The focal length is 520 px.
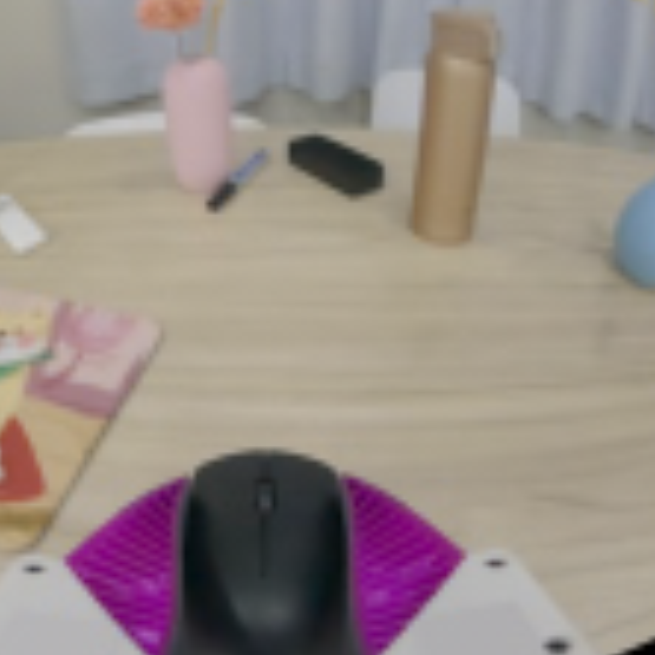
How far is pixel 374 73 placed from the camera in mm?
999

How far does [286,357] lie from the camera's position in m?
0.366

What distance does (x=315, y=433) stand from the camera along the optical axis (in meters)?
0.316

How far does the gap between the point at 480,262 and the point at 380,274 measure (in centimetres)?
10.2

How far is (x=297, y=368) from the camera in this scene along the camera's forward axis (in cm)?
35.7

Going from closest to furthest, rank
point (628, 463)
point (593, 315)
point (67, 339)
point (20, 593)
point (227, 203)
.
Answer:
point (20, 593), point (628, 463), point (67, 339), point (593, 315), point (227, 203)

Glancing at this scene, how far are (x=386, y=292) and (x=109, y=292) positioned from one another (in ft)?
0.765

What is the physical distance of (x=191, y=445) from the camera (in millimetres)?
302

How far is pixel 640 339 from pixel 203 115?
1.538 feet

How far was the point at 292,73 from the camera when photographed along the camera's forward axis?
1.017 meters

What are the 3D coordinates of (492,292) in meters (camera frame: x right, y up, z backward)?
(0.146, 0.029, -0.437)

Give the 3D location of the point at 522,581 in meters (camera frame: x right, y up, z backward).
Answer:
(0.041, -0.053, -0.092)

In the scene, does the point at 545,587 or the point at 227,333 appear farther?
the point at 227,333

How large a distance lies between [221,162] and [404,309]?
260mm

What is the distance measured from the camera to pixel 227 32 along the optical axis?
2.811ft

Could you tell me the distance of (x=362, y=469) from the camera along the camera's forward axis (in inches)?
11.72

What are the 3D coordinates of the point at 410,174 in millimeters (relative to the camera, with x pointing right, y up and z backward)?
(105, 187, -613)

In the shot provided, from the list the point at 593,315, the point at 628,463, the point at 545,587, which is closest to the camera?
the point at 545,587

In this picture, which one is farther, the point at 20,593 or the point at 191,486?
the point at 191,486

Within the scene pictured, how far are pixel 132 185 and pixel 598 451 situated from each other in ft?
1.781

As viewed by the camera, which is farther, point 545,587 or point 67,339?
point 67,339

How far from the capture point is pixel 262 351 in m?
0.367

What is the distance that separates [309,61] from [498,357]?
0.826 m
